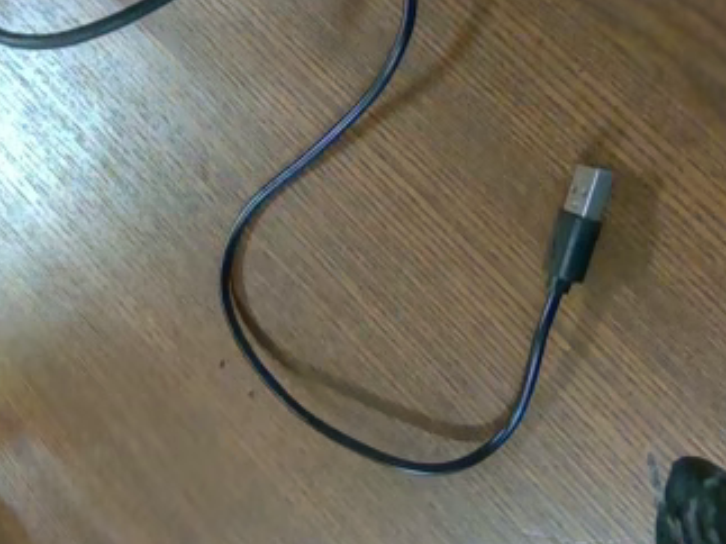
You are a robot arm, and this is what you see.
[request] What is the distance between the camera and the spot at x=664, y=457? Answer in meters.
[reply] 0.199
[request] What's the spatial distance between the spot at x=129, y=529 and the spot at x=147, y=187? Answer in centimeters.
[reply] 12.9
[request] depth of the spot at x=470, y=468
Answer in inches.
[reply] 8.6
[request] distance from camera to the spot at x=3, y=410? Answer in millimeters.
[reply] 289
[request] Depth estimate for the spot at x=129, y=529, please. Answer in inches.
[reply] 10.8
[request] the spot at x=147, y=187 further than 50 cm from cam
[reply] No
